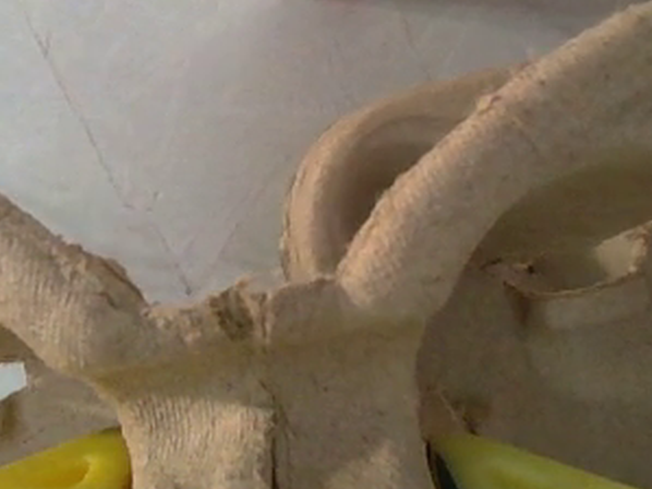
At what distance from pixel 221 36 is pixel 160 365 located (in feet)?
0.814

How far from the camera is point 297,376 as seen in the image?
67 millimetres

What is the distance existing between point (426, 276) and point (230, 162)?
24.1cm

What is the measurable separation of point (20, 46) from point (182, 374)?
0.815 ft

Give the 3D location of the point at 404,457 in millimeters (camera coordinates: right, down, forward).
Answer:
(6, 16, 67)

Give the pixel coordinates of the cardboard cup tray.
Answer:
(310, 260)

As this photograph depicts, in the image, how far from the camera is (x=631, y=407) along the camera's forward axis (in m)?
0.116

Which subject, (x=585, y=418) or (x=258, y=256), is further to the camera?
(x=258, y=256)

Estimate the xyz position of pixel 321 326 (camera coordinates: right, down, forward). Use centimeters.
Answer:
(0.0, 0.6, 6.5)

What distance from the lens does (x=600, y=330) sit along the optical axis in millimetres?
114

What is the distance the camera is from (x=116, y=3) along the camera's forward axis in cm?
29.0

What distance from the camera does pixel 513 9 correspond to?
1.053 feet

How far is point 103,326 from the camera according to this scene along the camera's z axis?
63mm

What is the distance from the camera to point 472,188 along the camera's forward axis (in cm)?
6.5

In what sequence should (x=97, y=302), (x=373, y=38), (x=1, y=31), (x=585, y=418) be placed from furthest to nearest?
(x=373, y=38), (x=1, y=31), (x=585, y=418), (x=97, y=302)

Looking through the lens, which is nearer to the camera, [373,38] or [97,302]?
[97,302]

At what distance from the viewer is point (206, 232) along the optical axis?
0.981 ft
